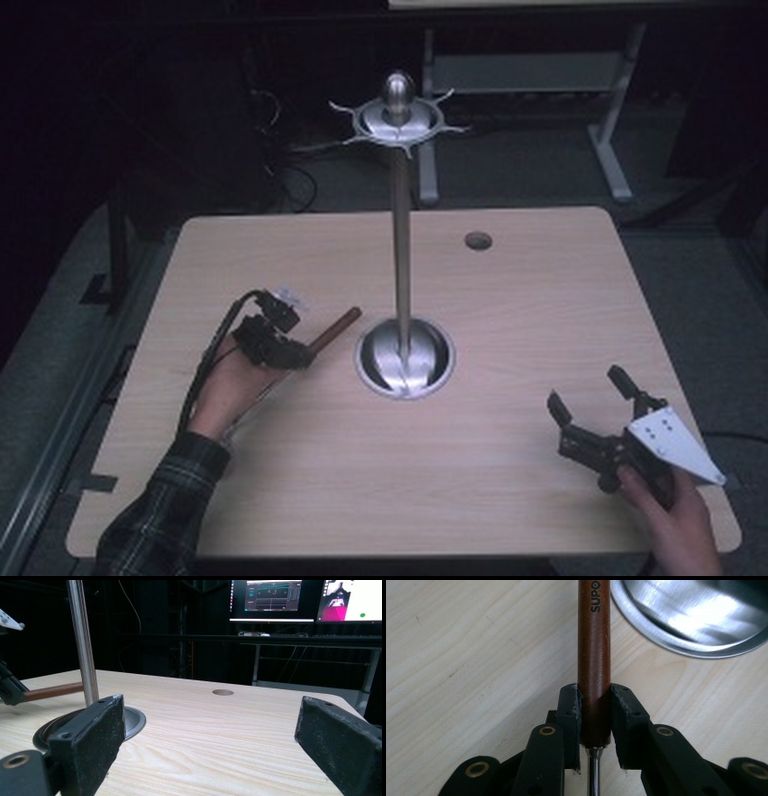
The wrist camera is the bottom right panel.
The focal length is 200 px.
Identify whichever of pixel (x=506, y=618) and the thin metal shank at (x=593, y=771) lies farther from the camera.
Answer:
pixel (x=506, y=618)
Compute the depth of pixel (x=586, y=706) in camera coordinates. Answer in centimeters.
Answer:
9.6
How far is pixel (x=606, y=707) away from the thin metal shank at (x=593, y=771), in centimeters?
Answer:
3.1
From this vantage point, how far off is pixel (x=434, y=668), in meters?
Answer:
0.136
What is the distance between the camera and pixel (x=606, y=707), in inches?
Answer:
3.8
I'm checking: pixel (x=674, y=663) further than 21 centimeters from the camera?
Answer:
no
